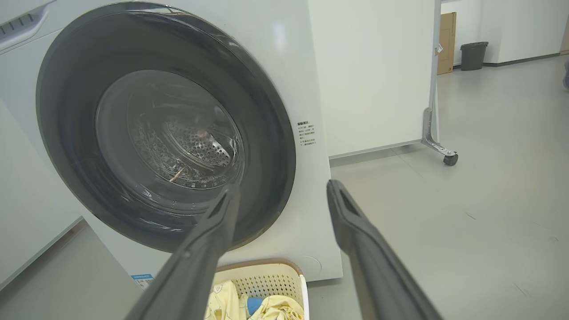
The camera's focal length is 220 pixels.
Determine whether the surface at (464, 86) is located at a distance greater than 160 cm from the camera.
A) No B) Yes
B) Yes
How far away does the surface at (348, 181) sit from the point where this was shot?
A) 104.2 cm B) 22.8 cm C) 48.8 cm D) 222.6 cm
A) 104.2 cm
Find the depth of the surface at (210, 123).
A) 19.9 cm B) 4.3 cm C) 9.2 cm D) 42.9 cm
D) 42.9 cm
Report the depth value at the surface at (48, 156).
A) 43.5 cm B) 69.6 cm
A) 43.5 cm
